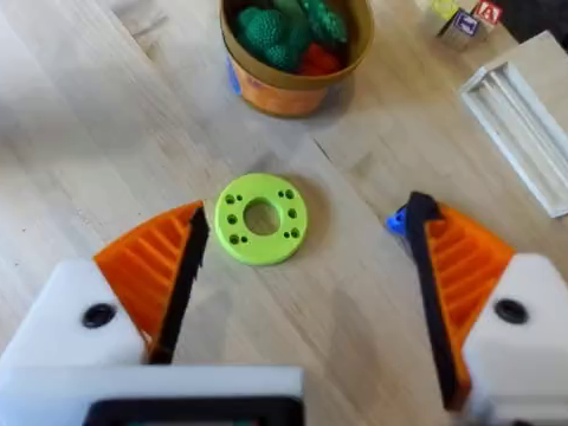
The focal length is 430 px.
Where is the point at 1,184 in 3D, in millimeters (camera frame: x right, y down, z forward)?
(-258, -27, 403)

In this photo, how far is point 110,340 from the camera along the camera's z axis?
108 millimetres

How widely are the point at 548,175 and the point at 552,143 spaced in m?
0.037

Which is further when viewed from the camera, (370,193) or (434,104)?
(434,104)

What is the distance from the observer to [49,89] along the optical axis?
0.440 meters

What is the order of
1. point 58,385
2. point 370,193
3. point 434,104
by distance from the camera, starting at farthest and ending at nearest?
point 434,104 > point 370,193 > point 58,385

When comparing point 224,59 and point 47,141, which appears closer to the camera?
point 47,141

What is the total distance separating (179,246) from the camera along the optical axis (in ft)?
0.497

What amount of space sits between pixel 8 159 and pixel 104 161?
8.4 cm

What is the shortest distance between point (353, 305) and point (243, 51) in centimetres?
25.6

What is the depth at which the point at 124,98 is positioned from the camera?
0.451m

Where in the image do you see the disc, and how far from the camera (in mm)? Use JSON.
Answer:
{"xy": [262, 219], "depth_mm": 427}

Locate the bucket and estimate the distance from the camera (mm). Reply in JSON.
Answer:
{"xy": [290, 53], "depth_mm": 388}

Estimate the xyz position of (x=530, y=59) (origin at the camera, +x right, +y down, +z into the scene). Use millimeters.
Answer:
(290, -180, 499)

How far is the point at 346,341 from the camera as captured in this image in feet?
1.335

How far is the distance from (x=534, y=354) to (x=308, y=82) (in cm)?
31.3

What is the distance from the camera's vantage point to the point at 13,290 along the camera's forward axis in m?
0.376

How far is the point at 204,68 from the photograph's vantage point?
1.575 feet

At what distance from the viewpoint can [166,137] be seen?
444mm
